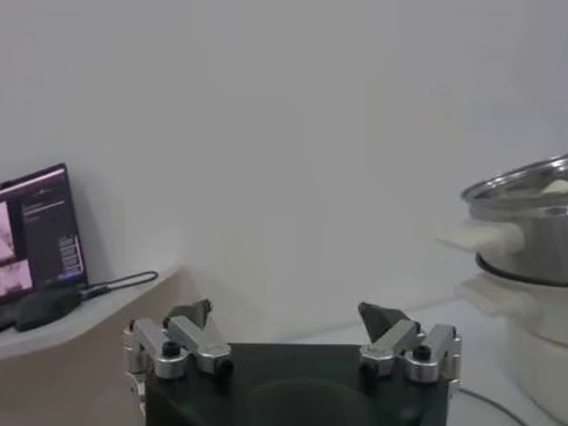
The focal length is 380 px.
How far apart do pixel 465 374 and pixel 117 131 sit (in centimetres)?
74.1

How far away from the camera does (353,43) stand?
68.8 centimetres

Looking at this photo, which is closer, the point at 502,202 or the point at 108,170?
the point at 502,202

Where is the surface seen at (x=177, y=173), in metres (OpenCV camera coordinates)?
(-0.214, -0.080, 0.758)

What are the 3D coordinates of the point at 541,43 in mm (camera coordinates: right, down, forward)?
(426, -280, 638)

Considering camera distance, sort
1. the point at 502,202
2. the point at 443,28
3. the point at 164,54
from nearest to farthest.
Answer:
1. the point at 502,202
2. the point at 443,28
3. the point at 164,54

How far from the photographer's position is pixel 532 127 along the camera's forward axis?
65.2 cm

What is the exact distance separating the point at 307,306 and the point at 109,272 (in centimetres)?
42.5

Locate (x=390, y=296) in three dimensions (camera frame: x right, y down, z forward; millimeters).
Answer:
(196, 155, 710)

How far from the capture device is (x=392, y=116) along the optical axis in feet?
2.256

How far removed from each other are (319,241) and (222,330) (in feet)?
0.880

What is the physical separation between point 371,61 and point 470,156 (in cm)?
24.1

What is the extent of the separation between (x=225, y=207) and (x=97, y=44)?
1.413ft

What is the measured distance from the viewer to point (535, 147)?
654mm

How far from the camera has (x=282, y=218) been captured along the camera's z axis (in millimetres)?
731

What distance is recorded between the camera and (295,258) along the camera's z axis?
732mm

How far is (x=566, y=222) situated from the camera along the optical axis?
294 millimetres

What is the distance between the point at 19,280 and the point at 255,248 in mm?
514

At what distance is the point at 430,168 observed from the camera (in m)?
0.684

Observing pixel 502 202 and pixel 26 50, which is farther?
pixel 26 50

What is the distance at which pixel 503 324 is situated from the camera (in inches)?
22.00

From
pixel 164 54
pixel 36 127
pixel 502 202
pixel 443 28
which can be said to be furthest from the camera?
pixel 36 127

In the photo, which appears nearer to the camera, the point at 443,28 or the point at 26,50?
the point at 443,28
